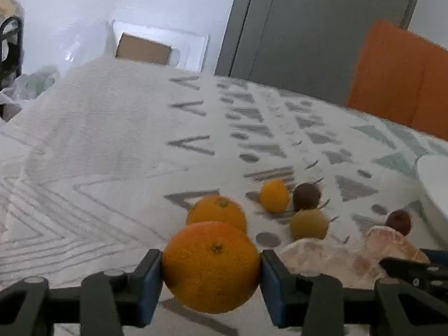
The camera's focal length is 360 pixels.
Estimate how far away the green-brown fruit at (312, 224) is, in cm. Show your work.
Actual span ≈ 2.9 cm
Edge pixels: (289, 225), (329, 224)
Span in the image = √((329 − 289)² + (225 − 224)²) = 40 px
Distance from the camera = focal length × actual span ÷ span in the image = 360 × 2.9 ÷ 40 = 26.1 cm
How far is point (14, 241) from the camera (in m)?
0.190
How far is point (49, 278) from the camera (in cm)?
17.7
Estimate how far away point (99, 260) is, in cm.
19.7
